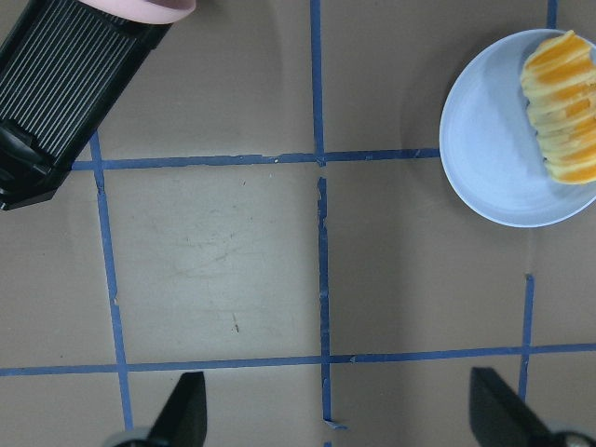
(1) need to line the fingers up with the bread, which way, left or right?
Solution: right
(2) If the gripper moves 12cm in the direction it points, is it still short of the bread, or not?
Solution: yes
